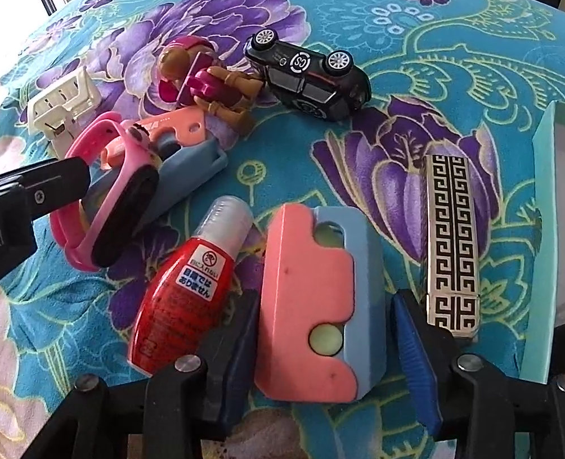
Give a pixel on the cream clip, and its distance along the optical axis in centimeters.
Answer: (62, 102), 17.7 cm
How far does the camera sit from the pink-and-blue block seen at (315, 302)? Answer in centimeters. Just the number.
Answer: 10.7
Judging from the image, how far is the spot at pixel (319, 277) from the spot at pixel (126, 215)? Answer in centimeters. Just the number.
Answer: 7.6
Find a watch and give the pixel.
Answer: (112, 195)
